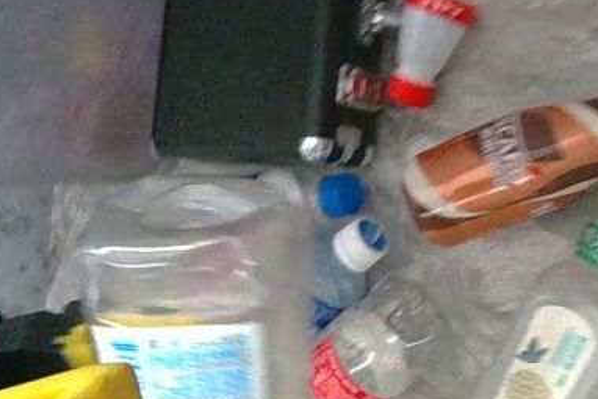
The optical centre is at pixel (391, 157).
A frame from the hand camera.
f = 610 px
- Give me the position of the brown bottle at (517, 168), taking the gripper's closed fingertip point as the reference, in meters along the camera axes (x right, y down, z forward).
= 0.063, -0.030, 0.219
